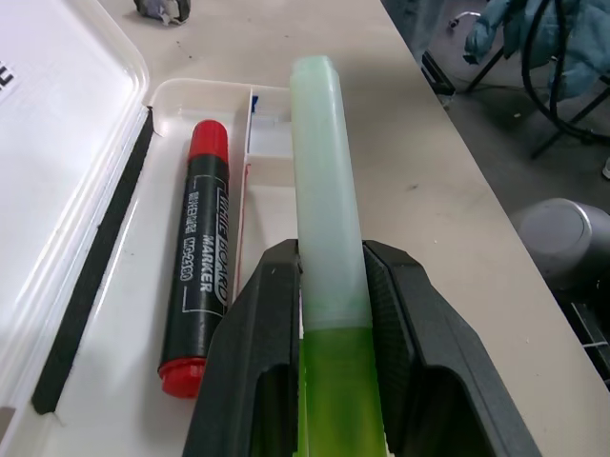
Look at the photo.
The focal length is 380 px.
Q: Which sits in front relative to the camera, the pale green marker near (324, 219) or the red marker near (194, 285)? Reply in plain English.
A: Of the two, the pale green marker near (324, 219) and the red marker near (194, 285), the one nearest the camera is the pale green marker.
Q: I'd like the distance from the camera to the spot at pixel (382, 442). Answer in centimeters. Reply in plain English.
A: The z-distance from the camera to the spot at pixel (382, 442) is 7.5 centimeters.
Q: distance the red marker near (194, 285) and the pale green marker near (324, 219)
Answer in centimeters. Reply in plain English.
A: Between the red marker near (194, 285) and the pale green marker near (324, 219), the distance is 5.1 centimeters.
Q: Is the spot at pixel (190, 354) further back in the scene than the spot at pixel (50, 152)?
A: No.
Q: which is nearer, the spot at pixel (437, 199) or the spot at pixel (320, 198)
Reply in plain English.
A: In the comparison between the spot at pixel (437, 199) and the spot at pixel (320, 198), the closer to the camera is the spot at pixel (320, 198).
